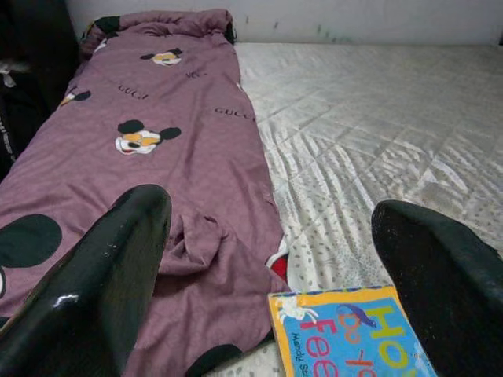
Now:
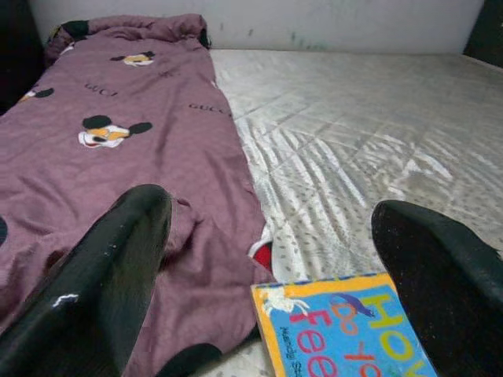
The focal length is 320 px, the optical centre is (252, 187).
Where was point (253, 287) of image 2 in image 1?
[270, 295]
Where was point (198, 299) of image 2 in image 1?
[223, 307]
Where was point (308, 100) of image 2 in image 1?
[331, 101]
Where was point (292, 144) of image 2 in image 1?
[312, 150]
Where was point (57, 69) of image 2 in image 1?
[92, 69]
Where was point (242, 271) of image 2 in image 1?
[260, 281]
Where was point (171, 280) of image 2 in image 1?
[201, 291]
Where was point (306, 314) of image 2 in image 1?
[315, 322]
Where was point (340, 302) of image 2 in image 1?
[346, 312]
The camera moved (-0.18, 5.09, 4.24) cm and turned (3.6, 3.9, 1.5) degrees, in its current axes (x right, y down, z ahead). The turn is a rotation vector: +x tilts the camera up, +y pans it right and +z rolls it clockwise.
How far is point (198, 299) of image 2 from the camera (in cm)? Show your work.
In image 1: (223, 307)
Lens distortion: small
Corrected for the turn = (223, 307) rotated by (-3.6, -3.9, -1.5) degrees = (203, 333)
Shift in y = 333 − 299 = 34 px
Pixels from centre = 333 − 187 = 146 px
Depth = (focal length × move down − pixels from centre × move ahead) ÷ shift = (320 × 5.09 − 146 × 4.24) ÷ 34 = (1628.8 − 619.04) ÷ 34 = 1009.76 ÷ 34 = 29.7 cm
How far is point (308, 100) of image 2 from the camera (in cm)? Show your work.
In image 1: (331, 101)
Lens distortion: small
Corrected for the turn = (331, 101) rotated by (-3.6, -3.9, -1.5) degrees = (305, 122)
Shift in y = 122 − 100 = 22 px
Pixels from centre = 122 − 187 = -65 px
Depth = (focal length × move down − pixels from centre × move ahead) ÷ shift = (320 × 5.09 − (-65) × 4.24) ÷ 22 = (1628.8 − (-275.6)) ÷ 22 = 1904.4 ÷ 22 = 86.6 cm
